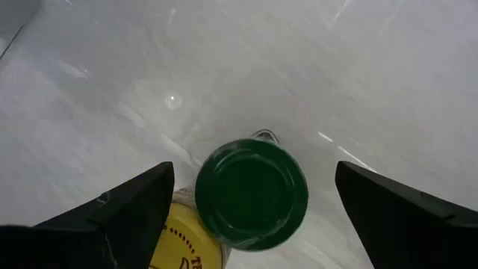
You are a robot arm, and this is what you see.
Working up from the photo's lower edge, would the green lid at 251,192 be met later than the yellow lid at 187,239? yes
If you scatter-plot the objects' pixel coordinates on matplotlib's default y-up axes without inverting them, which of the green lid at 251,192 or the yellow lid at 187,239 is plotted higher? the yellow lid
